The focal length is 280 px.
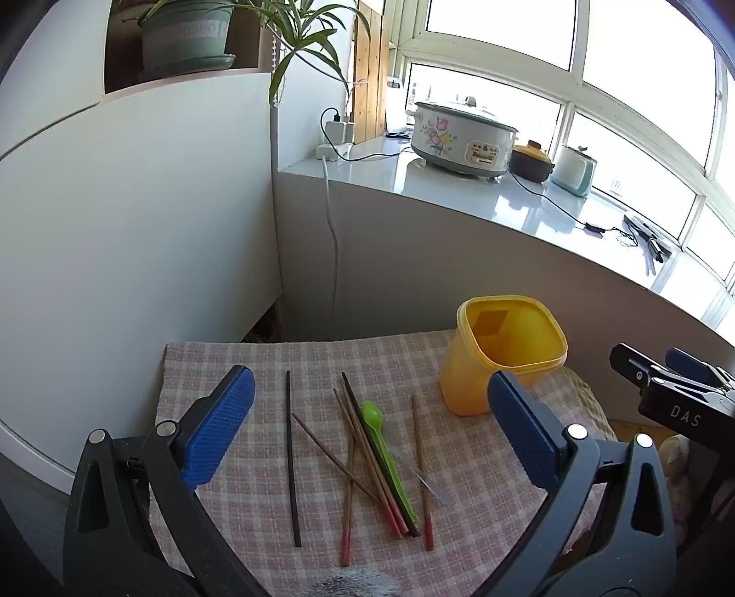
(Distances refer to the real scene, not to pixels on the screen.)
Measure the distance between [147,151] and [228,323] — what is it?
365 mm

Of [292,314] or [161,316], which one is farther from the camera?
[292,314]

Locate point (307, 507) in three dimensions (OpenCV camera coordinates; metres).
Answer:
(-0.068, 0.244, 0.244)

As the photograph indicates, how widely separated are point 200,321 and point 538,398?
1.903 ft

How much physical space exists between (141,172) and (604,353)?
33.70 inches

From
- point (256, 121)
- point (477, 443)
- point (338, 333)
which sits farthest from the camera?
point (338, 333)

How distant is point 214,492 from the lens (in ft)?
0.762

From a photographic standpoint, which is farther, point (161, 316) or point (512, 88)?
point (512, 88)

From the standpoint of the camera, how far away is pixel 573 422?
32.8 centimetres

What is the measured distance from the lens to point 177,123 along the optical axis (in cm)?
25.3

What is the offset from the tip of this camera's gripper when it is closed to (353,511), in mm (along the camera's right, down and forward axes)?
(-16, 214, 116)

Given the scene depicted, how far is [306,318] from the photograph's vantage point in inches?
27.83

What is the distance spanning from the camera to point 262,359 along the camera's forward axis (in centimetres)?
38.9

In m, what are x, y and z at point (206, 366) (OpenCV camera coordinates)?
(-0.240, 0.113, 0.360)

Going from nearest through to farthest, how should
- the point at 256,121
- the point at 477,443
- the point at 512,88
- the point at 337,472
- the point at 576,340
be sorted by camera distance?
the point at 337,472 → the point at 477,443 → the point at 256,121 → the point at 576,340 → the point at 512,88

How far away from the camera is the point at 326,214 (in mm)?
478

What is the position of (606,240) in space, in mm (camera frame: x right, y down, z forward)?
(541, -113, 469)

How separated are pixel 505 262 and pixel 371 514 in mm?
423

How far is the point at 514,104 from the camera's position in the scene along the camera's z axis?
82.6cm

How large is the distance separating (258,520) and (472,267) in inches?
19.26

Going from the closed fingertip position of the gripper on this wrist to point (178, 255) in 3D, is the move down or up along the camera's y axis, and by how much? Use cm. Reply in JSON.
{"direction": "up", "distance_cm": 8.6}

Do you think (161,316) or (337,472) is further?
(161,316)

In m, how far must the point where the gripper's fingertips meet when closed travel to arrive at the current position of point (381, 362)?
0.294

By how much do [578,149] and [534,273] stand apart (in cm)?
69.2

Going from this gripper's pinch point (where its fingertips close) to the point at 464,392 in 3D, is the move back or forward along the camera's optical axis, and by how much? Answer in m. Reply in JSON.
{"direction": "forward", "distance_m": 0.189}

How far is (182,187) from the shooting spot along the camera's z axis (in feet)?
1.011

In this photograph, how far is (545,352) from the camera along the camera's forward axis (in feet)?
1.059
